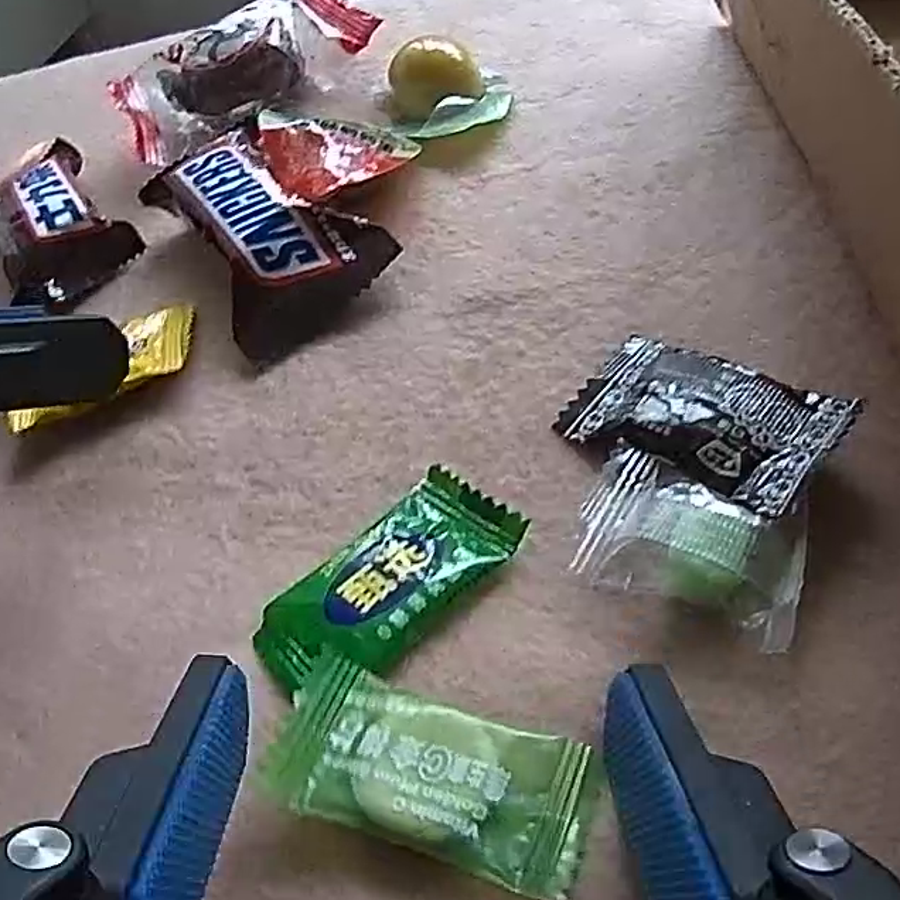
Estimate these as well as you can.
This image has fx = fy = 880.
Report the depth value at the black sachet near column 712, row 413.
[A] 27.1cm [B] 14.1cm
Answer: [B] 14.1cm
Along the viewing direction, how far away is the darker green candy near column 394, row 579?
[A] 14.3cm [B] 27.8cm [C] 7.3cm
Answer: [A] 14.3cm
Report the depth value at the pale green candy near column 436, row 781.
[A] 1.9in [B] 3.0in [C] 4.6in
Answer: [C] 4.6in
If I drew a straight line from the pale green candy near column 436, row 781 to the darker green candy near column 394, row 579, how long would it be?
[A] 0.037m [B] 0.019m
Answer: [A] 0.037m
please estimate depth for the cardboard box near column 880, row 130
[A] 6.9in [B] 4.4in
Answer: [B] 4.4in
